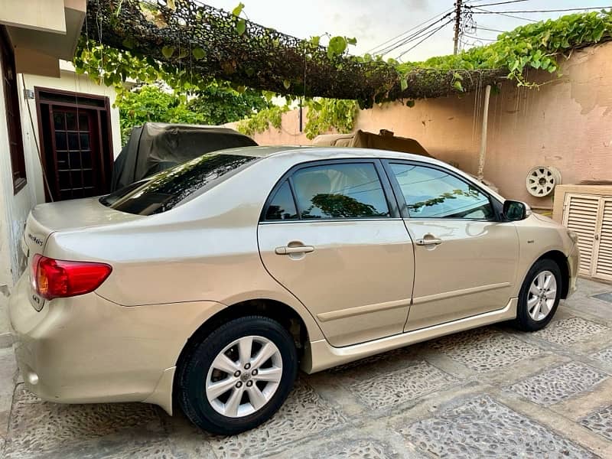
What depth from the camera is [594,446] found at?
2.29m

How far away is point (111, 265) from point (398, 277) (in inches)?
68.2

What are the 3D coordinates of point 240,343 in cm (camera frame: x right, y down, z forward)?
(-35, 60, 227)

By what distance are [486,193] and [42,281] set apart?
305cm

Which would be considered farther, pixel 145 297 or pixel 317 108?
pixel 317 108

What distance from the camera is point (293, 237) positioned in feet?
7.95

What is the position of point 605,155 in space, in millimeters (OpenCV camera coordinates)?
(4154, -1024, 5945)

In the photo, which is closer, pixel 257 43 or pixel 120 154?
pixel 257 43

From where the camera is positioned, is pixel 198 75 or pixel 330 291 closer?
pixel 330 291

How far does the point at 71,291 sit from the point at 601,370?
3.49m

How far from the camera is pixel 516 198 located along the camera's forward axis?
23.3 ft

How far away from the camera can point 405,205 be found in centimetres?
296

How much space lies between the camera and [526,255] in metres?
3.54

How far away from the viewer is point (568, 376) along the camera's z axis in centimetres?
303

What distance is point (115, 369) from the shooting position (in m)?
1.98

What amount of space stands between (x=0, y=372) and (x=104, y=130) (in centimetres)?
775

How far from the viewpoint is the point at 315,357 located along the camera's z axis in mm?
2562

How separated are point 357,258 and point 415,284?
0.54 m

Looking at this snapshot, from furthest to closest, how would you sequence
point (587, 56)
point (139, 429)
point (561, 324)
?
point (587, 56) > point (561, 324) > point (139, 429)

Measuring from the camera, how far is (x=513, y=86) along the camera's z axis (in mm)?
6949

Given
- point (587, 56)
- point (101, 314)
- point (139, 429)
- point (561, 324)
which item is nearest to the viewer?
point (101, 314)

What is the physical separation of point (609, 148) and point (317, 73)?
4142mm

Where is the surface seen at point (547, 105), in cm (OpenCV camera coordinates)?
(369, -190, 656)
